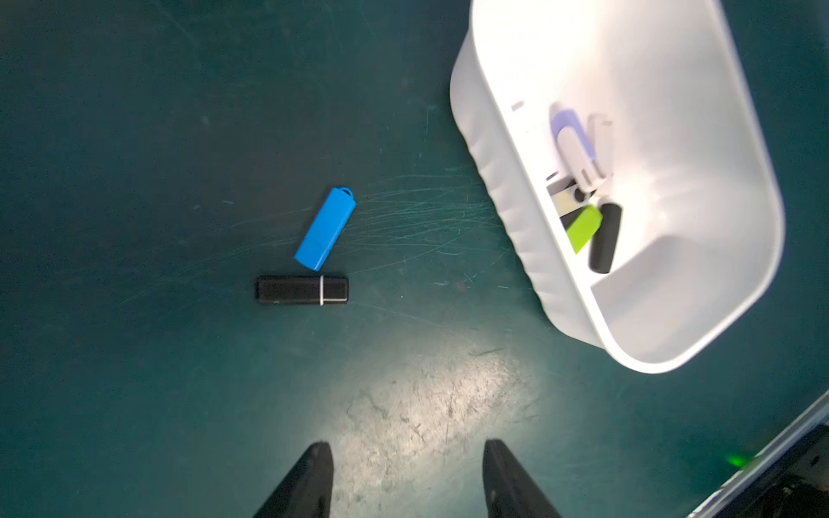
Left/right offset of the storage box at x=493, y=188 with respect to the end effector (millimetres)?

56mm to the right

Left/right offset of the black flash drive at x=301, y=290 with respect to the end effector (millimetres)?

69mm to the left

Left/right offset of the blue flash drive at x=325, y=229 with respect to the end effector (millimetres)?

54mm to the left

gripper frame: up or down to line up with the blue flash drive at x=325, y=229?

up

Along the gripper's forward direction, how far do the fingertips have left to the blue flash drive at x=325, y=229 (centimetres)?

11.2cm

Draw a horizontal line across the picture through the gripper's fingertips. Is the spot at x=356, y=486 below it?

yes

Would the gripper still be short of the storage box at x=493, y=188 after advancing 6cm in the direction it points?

yes

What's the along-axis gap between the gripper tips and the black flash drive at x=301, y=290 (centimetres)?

9.3cm

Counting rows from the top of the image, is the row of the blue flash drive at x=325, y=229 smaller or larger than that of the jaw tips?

smaller

